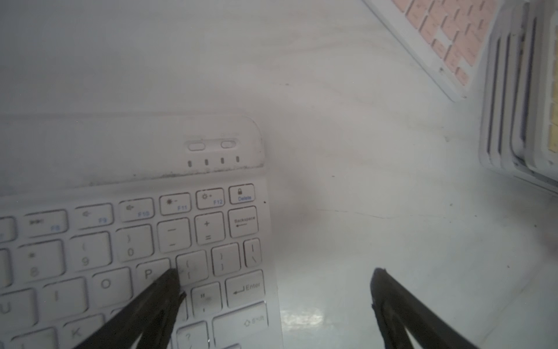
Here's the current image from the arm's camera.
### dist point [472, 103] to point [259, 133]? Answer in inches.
8.0

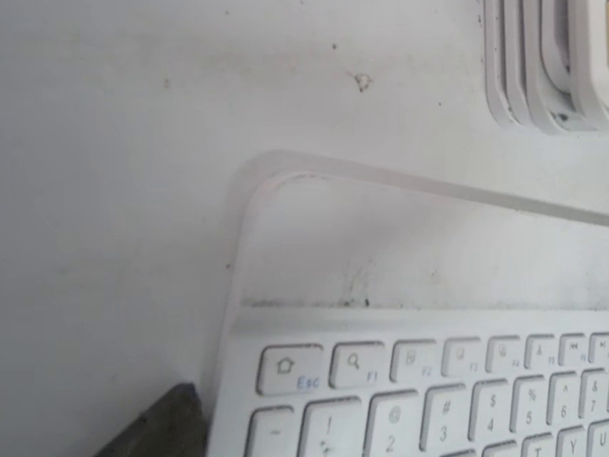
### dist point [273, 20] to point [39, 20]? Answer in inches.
1.6

